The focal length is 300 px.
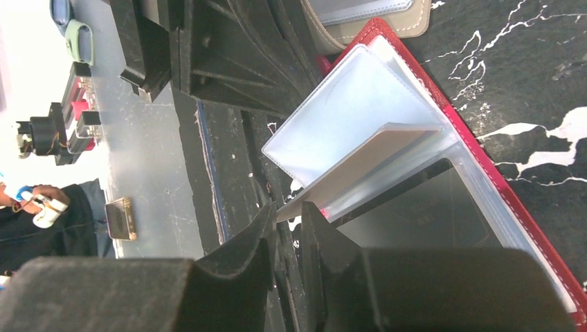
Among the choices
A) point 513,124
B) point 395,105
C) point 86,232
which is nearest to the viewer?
point 513,124

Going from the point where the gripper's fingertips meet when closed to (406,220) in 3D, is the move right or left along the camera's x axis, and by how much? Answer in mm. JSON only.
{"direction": "right", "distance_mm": 59}

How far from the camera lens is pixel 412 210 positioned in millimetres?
150

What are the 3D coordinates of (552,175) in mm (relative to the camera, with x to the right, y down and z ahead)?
(100, 2, 115)

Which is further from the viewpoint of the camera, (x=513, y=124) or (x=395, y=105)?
(x=395, y=105)

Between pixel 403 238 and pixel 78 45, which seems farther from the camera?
pixel 78 45

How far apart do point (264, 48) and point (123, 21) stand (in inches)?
2.14

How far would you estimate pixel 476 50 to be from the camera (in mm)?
128

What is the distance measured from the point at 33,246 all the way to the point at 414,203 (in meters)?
1.116

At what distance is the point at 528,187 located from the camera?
0.398 ft

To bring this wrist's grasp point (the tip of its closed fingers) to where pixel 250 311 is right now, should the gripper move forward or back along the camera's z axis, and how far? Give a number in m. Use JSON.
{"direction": "back", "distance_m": 0.088}

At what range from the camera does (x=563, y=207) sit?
0.114m

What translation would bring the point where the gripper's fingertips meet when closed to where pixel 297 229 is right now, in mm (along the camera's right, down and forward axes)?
(5, 26, 75)

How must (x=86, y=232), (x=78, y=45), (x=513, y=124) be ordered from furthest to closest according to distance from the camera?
(x=86, y=232) → (x=78, y=45) → (x=513, y=124)

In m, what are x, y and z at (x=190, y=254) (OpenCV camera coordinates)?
(-0.128, 0.105, 0.369)

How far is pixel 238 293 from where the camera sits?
0.160ft

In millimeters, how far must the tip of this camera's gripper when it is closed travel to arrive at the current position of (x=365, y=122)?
60

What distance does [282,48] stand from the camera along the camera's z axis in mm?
133

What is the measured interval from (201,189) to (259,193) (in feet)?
0.319

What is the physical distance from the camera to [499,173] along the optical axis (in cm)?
12.6

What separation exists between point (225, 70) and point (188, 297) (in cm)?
13.3

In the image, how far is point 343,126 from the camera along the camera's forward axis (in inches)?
6.67

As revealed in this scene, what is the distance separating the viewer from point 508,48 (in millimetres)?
120

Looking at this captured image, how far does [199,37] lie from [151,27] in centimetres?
2.1

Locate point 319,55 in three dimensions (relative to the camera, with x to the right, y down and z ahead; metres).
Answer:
(0.015, -0.066, 0.173)

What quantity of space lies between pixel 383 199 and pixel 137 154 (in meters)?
0.434

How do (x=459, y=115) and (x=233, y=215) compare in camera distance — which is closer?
(x=459, y=115)
